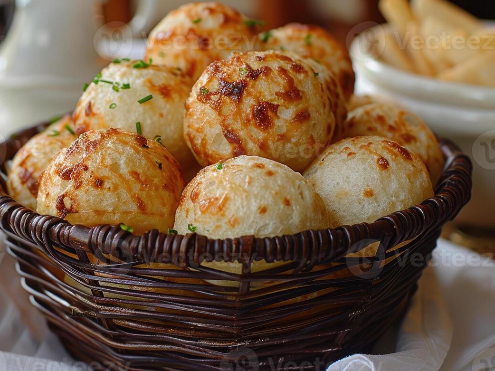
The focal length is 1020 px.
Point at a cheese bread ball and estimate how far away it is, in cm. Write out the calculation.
Location: (248, 201)
Endpoints: (180, 201), (322, 201)
Size in the image = 322 - 180 = 142 px
True size ≈ 5.3 cm
Distance = focal length × true size / size in the image = 1020 × 5.3 / 142 = 38.1 cm
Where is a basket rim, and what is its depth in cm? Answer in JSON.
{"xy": [217, 248], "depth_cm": 36.4}
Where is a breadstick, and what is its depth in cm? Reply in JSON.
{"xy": [442, 10], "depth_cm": 55.2}
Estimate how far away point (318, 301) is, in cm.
38.2
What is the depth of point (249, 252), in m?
0.362
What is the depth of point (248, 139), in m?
0.398
